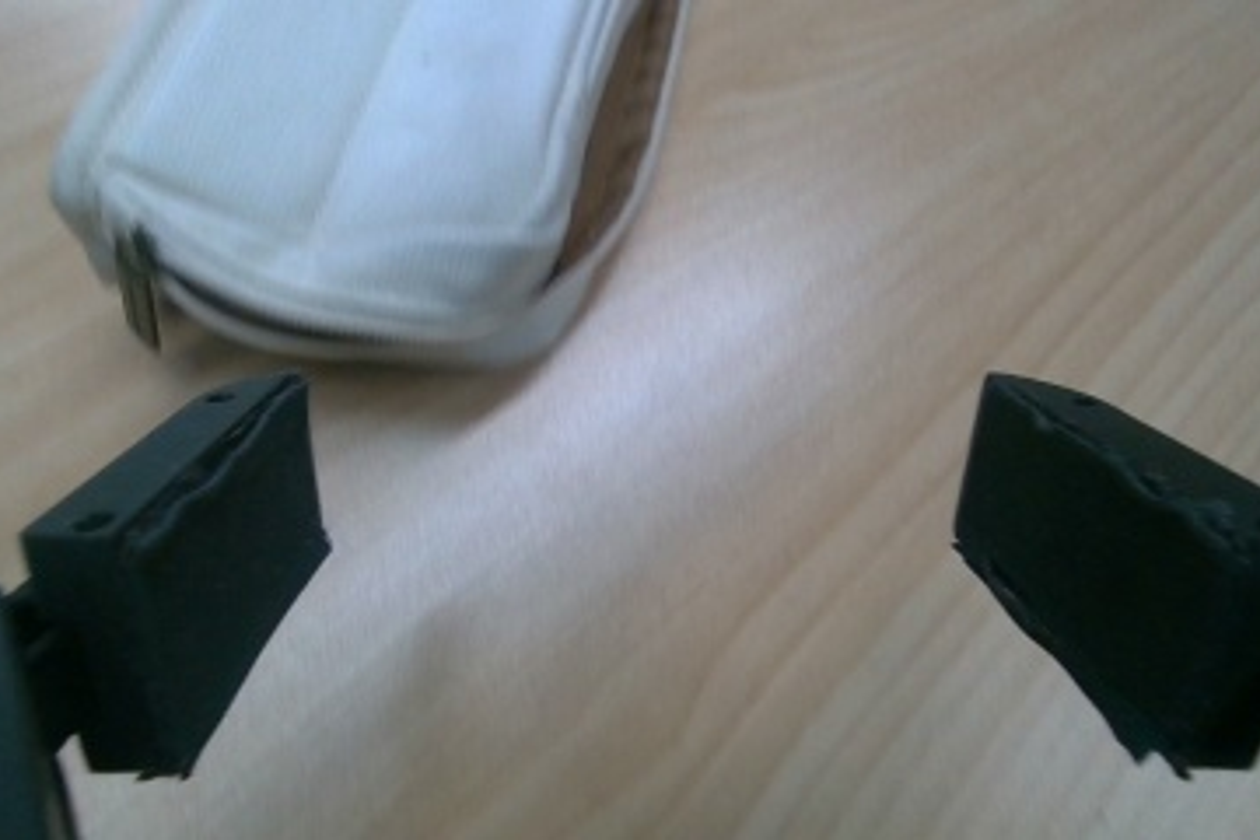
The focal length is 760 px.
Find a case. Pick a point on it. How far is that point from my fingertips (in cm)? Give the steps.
Where the fingertips would meet: pixel (659, 434), depth ≈ 11.2 cm
Case: pixel (376, 166), depth ≈ 14.8 cm
Forward = object depth - fingertip depth = 14.8 - 11.2 = 3.6 cm
Right of the fingertips ≈ -5.2 cm
Down from the fingertips ≈ -5.2 cm
Total distance = √(forward² + right² + down²) = √(3.6² + (-5.2)² + (-5.2)²) = 8.2 cm
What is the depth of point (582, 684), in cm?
15.3
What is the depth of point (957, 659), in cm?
16.2
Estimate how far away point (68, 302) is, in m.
0.17
